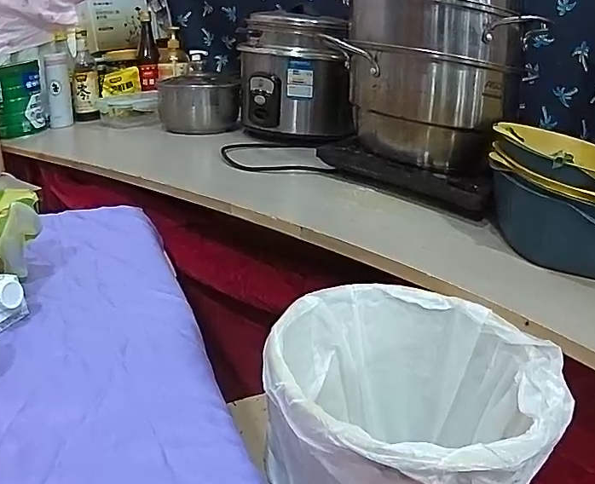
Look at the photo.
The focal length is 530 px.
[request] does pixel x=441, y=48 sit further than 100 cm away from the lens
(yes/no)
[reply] no
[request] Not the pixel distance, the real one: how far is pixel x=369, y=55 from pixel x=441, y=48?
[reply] roughly 10.5 cm
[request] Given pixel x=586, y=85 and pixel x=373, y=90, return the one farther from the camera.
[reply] pixel x=586, y=85
